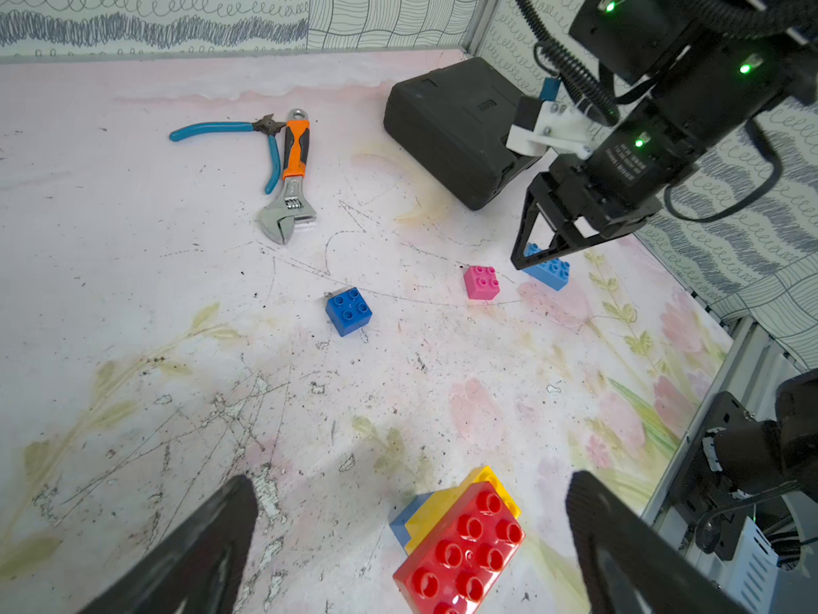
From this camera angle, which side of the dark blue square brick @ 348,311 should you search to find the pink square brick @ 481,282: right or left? right
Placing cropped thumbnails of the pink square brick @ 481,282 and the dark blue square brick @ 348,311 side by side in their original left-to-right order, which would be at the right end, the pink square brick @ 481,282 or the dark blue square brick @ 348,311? the pink square brick
